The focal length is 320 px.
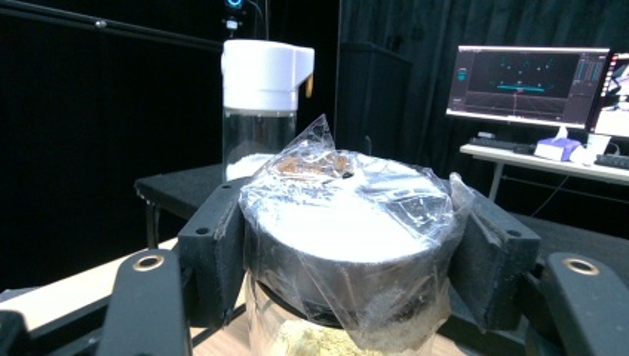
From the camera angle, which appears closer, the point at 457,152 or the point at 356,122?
the point at 356,122

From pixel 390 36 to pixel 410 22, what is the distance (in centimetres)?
13.8

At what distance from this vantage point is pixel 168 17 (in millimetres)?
1174

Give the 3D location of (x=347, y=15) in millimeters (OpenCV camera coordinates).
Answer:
(239, -1131, 2216)

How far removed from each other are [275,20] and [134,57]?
66.0 centimetres

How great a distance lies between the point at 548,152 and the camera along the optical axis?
122.6 centimetres

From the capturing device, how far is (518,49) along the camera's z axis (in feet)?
4.96

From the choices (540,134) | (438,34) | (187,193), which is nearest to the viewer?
(187,193)

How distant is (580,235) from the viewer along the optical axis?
268 millimetres

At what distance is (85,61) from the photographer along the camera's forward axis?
0.99 m

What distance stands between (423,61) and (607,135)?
39.65 inches

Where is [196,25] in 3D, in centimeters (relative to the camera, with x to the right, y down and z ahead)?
(-46.6, -61.2, 127.8)

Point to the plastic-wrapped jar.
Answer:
(349, 223)

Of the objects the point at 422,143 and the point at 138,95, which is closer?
the point at 138,95

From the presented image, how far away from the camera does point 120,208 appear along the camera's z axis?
119.8 cm

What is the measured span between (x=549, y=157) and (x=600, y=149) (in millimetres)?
302

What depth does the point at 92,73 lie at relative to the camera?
101.8cm

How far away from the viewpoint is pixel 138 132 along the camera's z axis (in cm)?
118.2
